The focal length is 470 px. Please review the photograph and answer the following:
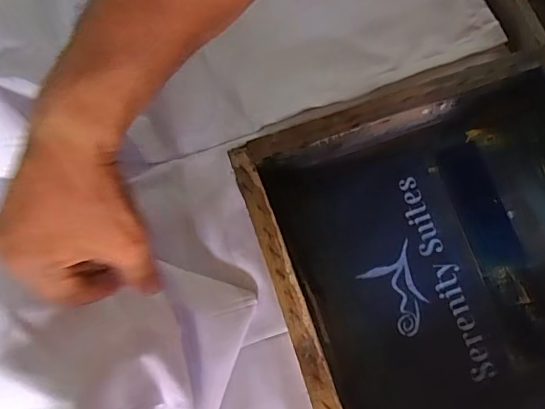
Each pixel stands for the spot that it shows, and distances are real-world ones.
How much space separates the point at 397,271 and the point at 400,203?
2.72 inches

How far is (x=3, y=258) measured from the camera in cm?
32.3

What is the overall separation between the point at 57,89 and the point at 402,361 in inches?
12.98

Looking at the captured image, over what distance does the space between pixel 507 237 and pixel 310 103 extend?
0.239m

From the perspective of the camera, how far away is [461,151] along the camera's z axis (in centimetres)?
45.9

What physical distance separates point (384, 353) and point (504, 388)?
11.0cm

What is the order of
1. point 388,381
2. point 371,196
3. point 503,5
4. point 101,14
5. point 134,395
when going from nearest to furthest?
point 101,14 → point 134,395 → point 388,381 → point 371,196 → point 503,5

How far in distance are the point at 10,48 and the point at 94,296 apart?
0.212 m

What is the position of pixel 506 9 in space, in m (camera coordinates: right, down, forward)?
(0.261, -0.215, 0.504)

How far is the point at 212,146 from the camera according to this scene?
505 mm

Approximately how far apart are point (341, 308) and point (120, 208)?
8.32 inches

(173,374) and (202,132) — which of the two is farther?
(202,132)

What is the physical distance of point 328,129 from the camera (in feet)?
1.452

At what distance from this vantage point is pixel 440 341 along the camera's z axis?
40.4 cm

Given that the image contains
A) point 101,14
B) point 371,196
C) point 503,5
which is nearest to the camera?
point 101,14

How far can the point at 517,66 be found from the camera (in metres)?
0.424

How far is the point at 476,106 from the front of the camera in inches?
17.76

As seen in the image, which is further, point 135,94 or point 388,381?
point 388,381

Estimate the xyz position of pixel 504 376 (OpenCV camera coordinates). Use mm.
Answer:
(205, 152, 382)

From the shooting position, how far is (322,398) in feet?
1.209

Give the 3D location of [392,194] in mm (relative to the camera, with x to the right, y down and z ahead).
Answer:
(122, -10, 459)

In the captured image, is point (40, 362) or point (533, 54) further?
point (533, 54)

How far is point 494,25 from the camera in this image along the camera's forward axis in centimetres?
49.2
